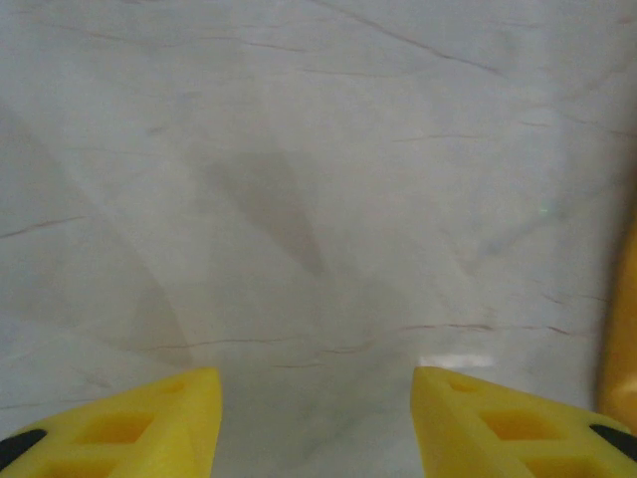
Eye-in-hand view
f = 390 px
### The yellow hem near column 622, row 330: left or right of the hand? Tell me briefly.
I'm going with right.

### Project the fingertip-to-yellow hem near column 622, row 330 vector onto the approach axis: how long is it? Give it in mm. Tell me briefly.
16 mm forward.

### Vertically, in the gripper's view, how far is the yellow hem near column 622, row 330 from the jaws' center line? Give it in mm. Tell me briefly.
A correction of 4 mm up.

